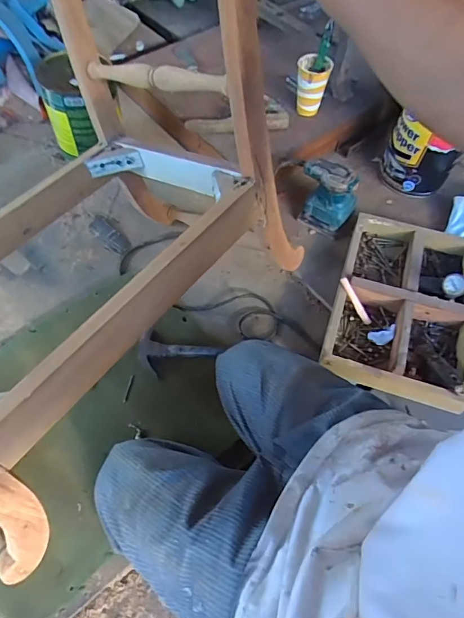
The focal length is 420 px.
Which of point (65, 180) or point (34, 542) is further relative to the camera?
point (65, 180)

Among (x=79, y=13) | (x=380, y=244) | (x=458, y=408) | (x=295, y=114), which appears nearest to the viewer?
(x=79, y=13)

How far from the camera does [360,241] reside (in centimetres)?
93.7

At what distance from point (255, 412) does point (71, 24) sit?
0.655 m

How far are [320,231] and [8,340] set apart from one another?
0.690m

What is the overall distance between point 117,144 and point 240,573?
2.282 ft

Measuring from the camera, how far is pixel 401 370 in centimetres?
72.3

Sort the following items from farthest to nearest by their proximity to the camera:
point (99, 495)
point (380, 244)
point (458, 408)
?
point (380, 244)
point (458, 408)
point (99, 495)

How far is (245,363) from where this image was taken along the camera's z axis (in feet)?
2.161

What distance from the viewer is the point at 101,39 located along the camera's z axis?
1317 millimetres

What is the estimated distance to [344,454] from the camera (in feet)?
1.680

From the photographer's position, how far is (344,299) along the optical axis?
2.702ft

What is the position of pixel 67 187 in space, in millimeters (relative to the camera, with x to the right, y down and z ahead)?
(-288, -212, 735)

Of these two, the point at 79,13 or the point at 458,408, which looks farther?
the point at 458,408

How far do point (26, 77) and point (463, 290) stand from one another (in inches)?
47.74

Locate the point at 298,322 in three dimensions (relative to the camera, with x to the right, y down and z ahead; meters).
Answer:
(0.136, 0.028, 0.860)

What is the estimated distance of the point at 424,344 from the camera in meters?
0.777

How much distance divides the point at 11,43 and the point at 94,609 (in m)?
1.303

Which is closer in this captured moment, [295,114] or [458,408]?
[458,408]

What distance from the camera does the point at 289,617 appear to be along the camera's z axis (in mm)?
379

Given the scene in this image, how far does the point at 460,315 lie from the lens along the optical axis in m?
0.800

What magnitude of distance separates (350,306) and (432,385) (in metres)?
0.217

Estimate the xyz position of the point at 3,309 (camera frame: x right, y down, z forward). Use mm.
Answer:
(-454, 2, 838)
